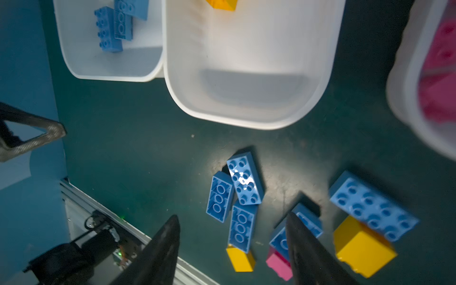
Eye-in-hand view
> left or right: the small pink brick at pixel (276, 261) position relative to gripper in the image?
right
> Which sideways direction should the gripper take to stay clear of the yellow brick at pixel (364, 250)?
left
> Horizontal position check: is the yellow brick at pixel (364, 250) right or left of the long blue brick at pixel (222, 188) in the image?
right
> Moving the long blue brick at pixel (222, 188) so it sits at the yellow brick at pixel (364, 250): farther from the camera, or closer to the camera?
closer
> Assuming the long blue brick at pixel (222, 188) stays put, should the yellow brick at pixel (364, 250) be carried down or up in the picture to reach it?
up
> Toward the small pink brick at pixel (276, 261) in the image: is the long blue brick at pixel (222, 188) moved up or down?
down
